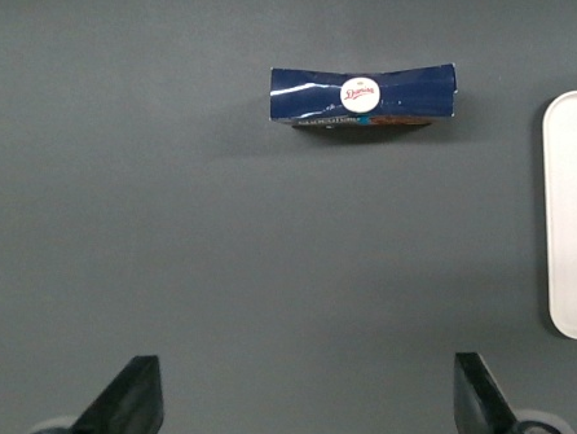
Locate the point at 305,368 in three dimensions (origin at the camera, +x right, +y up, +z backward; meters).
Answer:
(0.019, -0.153, -0.517)

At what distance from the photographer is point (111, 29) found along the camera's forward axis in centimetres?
47.4

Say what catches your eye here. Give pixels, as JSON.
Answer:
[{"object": "cookie box", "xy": [361, 97]}]

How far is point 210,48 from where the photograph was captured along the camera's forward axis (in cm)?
47.0

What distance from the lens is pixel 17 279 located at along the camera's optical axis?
1.762 feet

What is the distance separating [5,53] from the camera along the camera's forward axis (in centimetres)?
48.9

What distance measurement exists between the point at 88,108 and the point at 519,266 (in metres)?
0.441

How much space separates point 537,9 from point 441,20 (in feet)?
0.295

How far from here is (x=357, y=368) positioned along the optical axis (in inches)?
20.07

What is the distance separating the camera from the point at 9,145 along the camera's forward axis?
50.6 centimetres

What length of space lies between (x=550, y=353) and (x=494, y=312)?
7.2 centimetres

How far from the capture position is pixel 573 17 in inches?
16.99

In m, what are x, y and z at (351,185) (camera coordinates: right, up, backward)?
(0.061, 0.030, -0.477)

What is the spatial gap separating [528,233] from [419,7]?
240 mm

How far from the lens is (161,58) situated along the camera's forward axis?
47.4cm
